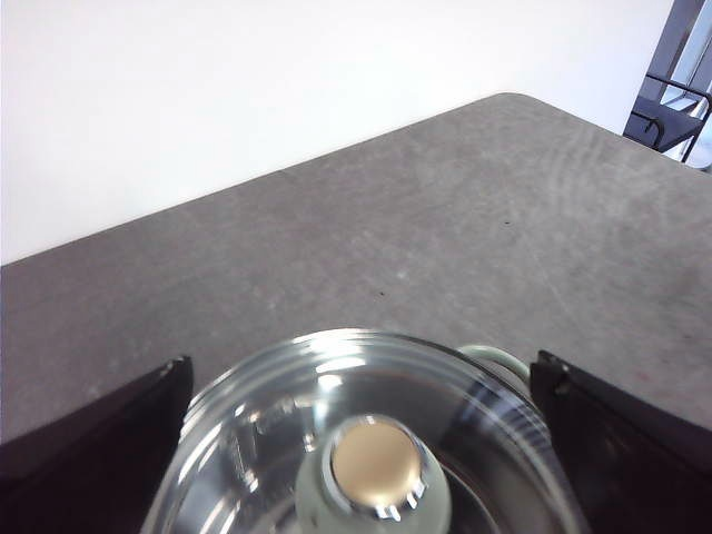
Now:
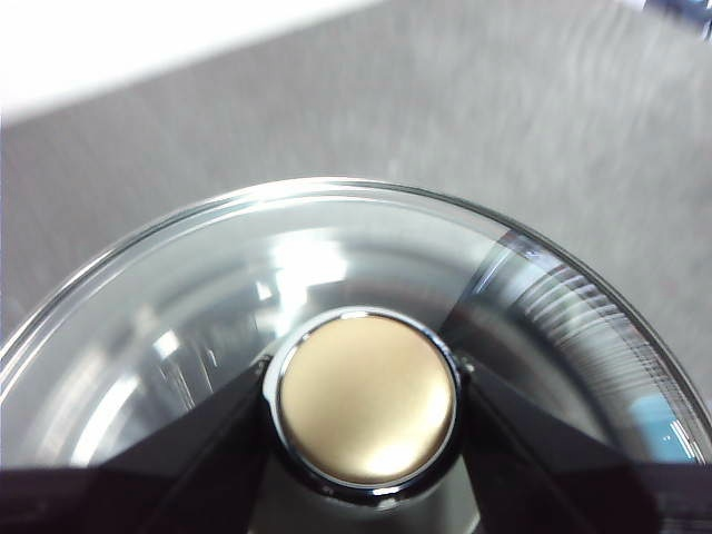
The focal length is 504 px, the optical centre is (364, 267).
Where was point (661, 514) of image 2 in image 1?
on the gripper
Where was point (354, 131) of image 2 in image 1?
[369, 244]
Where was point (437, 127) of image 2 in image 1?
[439, 239]
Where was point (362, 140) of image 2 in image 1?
[375, 251]
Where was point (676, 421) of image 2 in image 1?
hidden
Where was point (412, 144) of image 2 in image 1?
[417, 254]
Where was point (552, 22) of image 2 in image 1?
[536, 148]
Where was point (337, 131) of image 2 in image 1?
[355, 244]
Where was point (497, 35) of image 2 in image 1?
[489, 160]
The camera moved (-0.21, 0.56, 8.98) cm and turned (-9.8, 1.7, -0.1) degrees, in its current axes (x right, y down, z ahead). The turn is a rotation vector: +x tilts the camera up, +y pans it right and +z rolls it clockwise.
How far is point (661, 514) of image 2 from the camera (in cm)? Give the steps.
Same point in image 1: it moves with the camera, so can't triangulate
Depth ≈ 5.2 cm
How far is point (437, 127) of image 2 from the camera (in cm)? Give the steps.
Same point in image 1: (439, 239)
Lens distortion: small
With the camera's turn undone = (439, 239) rotated by (9.8, -1.7, 0.1) degrees = (426, 151)
Disparity in y = 151 − 127 = 24 px
Pixels from centre = 151 − 267 = -116 px
Depth = (focal length × move down − pixels from centre × move ahead) ÷ disparity = (504 × 0.56 − (-116) × 8.98) ÷ 24 = (282.24 − (-1041.68)) ÷ 24 = 1323.92 ÷ 24 = 55.2 cm
